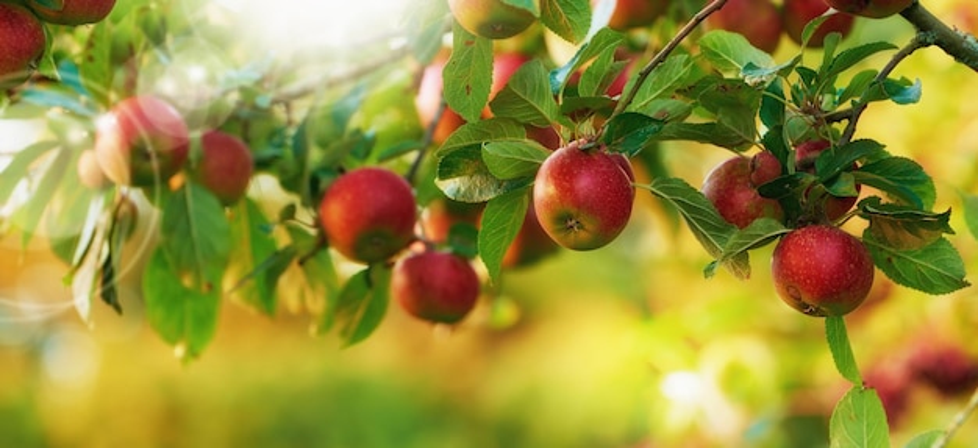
<question>the ripe red apple near <583, 197> how wide
(in m)</question>
<answer>Something like 0.07 metres.</answer>
<question>longest dimension the pointed green leaf near <919, 264>
(in m)</question>
<answer>It's about 0.07 metres long.</answer>
